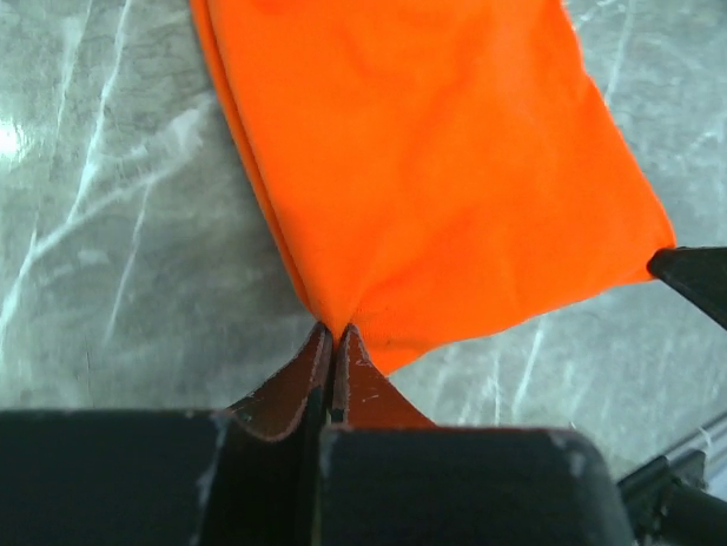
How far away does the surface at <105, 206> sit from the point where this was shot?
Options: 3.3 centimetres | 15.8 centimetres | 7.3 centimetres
15.8 centimetres
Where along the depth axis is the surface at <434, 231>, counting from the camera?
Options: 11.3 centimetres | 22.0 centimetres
22.0 centimetres
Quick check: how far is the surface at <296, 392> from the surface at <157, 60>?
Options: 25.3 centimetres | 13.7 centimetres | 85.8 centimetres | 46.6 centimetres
13.7 centimetres
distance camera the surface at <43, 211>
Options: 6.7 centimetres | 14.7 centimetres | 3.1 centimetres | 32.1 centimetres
14.7 centimetres
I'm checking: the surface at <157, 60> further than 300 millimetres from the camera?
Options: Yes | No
No
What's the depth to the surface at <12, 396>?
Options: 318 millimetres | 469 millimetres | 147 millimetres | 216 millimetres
147 millimetres
